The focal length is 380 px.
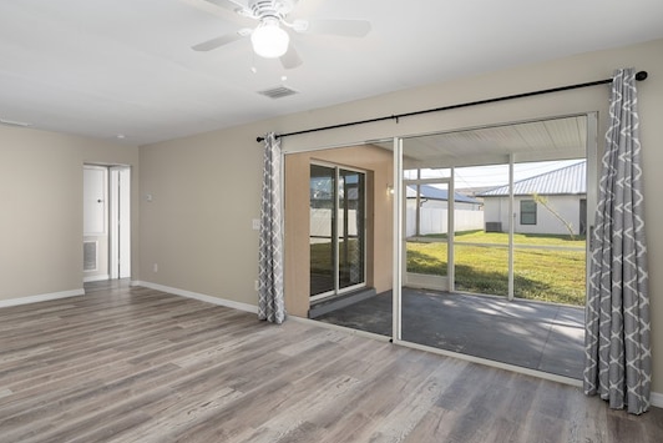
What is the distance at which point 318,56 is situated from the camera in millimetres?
2870

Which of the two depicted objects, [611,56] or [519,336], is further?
[519,336]

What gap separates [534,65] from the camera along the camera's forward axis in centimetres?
305

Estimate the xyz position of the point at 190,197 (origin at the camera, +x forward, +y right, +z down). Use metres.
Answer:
(5.64, -2.16, -0.36)

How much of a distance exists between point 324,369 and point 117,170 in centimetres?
611

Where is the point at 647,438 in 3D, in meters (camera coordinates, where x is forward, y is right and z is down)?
(2.25, 1.81, 1.24)

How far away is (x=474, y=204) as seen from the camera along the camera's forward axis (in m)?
5.70

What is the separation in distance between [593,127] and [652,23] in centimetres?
70

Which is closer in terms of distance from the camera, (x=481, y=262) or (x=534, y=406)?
(x=534, y=406)

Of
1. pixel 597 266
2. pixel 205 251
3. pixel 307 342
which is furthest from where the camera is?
pixel 205 251

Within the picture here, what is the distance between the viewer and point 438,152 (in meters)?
5.55

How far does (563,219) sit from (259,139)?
12.0ft

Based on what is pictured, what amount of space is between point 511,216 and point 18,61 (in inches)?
228

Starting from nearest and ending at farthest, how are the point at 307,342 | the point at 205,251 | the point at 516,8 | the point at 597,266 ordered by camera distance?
the point at 516,8
the point at 597,266
the point at 307,342
the point at 205,251

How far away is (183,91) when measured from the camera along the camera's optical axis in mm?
3649

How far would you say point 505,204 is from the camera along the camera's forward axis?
5507 mm

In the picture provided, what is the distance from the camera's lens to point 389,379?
116 inches

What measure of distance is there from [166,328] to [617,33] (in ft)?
15.5

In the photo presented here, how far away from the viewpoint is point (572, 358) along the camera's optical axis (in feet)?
11.4

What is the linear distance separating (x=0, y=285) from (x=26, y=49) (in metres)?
3.85

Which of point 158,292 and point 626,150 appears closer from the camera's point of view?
point 626,150

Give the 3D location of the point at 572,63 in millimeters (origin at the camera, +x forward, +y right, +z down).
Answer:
(2907, 1813, -1195)

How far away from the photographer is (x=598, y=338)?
8.89 feet
